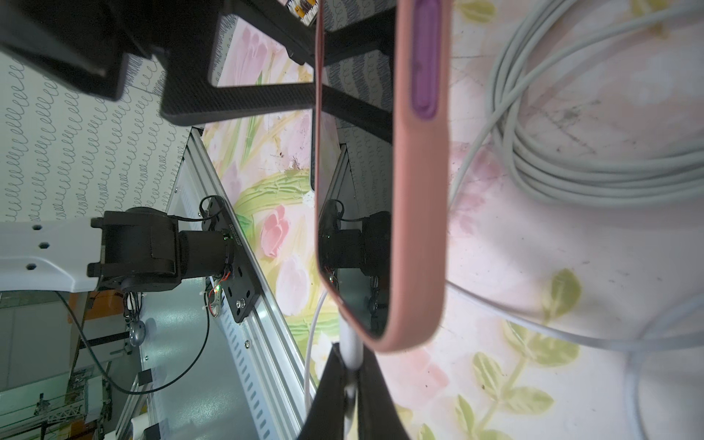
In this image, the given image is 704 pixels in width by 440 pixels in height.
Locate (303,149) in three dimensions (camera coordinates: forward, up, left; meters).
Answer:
(0.289, 0.071, 0.053)

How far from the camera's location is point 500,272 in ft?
0.511

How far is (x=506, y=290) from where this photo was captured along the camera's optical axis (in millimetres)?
153

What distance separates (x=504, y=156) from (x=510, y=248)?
2.10 inches

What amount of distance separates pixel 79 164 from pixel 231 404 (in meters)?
0.499

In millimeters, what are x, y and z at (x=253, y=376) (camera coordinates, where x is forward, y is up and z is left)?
(326, -200, 126)

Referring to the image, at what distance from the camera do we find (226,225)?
0.386m

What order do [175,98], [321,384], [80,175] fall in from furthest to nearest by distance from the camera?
1. [80,175]
2. [175,98]
3. [321,384]

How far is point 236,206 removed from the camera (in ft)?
1.269

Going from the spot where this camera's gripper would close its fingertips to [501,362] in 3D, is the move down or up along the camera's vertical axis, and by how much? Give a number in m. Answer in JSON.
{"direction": "down", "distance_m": 0.035}

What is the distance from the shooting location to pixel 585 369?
0.129m

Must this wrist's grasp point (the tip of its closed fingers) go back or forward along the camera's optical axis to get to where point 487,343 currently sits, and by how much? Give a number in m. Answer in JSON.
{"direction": "forward", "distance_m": 0.063}

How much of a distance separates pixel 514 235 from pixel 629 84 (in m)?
0.088

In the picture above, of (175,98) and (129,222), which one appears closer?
(175,98)

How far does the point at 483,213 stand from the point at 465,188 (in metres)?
0.020

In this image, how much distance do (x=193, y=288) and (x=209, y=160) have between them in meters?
0.229

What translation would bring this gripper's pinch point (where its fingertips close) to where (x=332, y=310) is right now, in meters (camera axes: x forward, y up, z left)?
(0.150, -0.038, 0.017)

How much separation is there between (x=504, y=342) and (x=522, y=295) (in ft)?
0.098

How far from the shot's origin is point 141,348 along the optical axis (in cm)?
67.2

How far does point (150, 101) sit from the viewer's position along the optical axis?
1.541 feet

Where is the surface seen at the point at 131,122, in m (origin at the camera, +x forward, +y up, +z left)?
(0.472, 0.165, 0.417)

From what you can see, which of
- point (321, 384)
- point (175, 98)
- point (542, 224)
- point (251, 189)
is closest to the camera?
point (321, 384)

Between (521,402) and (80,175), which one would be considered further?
(80,175)

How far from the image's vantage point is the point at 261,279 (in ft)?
1.082

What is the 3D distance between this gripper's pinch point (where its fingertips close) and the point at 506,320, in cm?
11.3

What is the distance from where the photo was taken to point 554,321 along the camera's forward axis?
0.138 meters

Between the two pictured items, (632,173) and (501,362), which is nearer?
(632,173)
